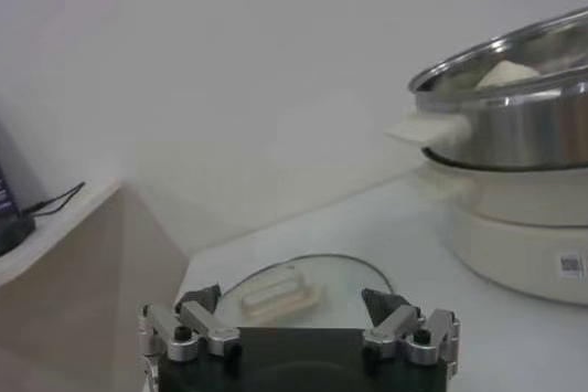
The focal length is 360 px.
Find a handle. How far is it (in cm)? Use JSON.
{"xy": [425, 130], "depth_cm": 32.5}
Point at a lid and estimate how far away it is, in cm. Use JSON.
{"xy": [302, 293], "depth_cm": 43.9}
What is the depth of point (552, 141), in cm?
26.4
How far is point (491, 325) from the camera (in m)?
0.351
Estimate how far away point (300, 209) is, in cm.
73.9
